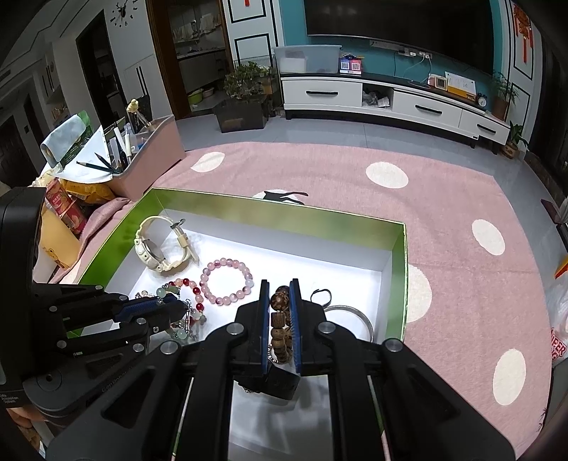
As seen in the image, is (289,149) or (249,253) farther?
(289,149)

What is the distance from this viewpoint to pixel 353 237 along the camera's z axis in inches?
7.10

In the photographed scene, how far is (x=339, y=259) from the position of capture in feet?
0.685

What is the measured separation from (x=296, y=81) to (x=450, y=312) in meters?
1.655

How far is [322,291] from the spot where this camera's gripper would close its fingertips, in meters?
0.083

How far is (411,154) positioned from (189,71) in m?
2.804

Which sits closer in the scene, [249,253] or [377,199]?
[249,253]

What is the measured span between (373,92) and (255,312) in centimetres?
178.0

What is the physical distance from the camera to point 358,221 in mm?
166

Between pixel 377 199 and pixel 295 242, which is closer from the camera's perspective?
pixel 295 242

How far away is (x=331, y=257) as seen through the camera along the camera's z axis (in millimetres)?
211

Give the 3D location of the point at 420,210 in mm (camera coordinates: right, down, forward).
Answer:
(192, -27, 256)

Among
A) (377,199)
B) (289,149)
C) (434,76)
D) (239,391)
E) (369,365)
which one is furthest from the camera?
(434,76)

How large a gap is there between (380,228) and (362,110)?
1.598 meters

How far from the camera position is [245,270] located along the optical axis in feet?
0.727

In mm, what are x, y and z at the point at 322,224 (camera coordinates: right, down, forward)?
(35, -5, 182)

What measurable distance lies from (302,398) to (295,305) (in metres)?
0.110

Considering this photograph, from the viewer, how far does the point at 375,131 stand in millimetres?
1384

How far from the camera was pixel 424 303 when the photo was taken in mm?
174

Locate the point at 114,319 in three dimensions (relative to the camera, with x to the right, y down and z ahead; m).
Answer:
(-0.121, 0.065, 0.115)

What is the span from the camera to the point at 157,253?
0.223 metres

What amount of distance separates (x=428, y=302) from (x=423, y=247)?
0.071 m

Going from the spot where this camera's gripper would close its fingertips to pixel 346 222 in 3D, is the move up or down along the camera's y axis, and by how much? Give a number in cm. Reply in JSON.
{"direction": "up", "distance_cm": 4.3}

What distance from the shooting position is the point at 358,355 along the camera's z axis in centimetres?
6.0

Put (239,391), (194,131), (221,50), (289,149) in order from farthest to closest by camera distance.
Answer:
(221,50), (194,131), (289,149), (239,391)

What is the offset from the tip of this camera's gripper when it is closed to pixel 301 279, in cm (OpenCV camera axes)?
(2.0, 1.2, 8.2)

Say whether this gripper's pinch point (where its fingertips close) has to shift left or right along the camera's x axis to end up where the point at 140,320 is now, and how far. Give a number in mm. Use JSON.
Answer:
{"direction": "left", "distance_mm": 96}
